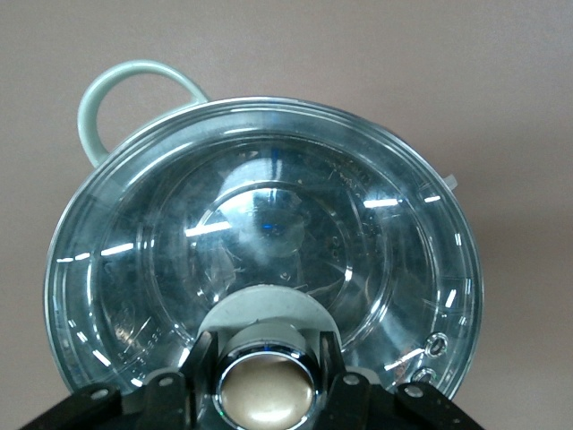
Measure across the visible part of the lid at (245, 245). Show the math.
Real span ≈ 23.0 cm
Edge pixels: (52, 243), (474, 248)
Span in the image = √((474 - 52)² + (248 - 243)²) = 422 px
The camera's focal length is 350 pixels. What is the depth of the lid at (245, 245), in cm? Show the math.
Distance = focal length · real span / span in the image = 350 · 23.0 / 422 = 19.1 cm
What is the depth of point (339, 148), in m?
0.181
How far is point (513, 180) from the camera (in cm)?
31.7
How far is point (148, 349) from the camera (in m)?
0.210
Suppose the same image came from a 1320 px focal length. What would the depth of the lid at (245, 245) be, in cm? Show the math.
Distance = focal length · real span / span in the image = 1320 · 23.0 / 422 = 71.9 cm
